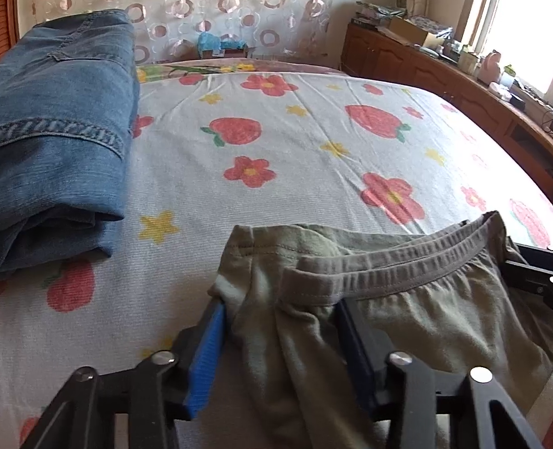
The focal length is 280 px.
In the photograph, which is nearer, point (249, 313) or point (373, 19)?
point (249, 313)

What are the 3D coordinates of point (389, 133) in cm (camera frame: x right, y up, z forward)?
(11.5, 9.5, 26.5)

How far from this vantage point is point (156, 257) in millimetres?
137

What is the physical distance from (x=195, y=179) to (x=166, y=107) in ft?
0.390

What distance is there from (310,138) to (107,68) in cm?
16.8

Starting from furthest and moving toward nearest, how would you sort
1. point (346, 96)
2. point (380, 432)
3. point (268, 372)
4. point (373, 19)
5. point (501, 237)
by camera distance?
point (373, 19) → point (346, 96) → point (501, 237) → point (268, 372) → point (380, 432)

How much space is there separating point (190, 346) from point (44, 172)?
0.301ft

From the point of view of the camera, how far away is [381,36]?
1463mm

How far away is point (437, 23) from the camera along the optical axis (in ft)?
4.305

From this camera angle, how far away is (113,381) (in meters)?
0.063

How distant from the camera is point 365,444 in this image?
2.82 inches

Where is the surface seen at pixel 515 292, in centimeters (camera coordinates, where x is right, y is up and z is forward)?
(14.9, -4.0, 12.6)

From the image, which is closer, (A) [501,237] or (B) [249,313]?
(B) [249,313]

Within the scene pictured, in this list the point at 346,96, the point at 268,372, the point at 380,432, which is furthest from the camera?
the point at 346,96

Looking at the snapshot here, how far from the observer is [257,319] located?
106mm

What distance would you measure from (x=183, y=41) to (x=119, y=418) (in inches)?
77.68

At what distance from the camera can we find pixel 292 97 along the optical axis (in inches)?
11.23

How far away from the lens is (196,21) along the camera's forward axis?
142.0 cm

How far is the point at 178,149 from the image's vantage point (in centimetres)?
20.0

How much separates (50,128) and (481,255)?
231 mm

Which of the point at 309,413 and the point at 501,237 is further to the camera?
the point at 501,237

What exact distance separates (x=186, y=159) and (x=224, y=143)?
0.111 ft

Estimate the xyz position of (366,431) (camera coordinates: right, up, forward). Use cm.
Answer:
(3.1, -7.2, 7.5)
